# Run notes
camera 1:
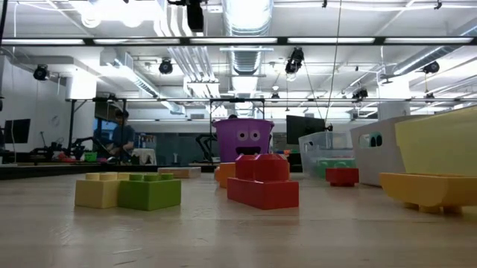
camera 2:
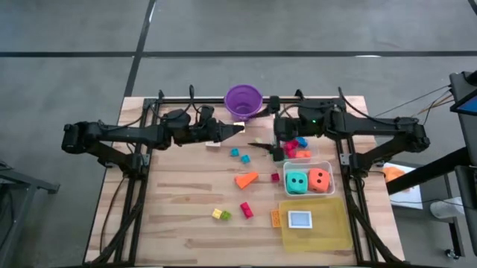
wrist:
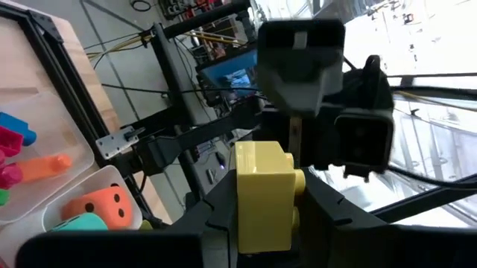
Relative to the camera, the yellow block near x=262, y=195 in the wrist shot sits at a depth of 8cm.
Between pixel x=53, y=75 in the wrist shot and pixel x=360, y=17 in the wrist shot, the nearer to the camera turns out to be pixel x=53, y=75 in the wrist shot.
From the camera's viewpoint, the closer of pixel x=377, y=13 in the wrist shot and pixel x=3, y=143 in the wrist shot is pixel x=3, y=143 in the wrist shot.
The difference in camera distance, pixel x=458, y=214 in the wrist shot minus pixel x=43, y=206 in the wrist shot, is 233cm.
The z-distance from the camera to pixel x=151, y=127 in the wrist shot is 102cm.
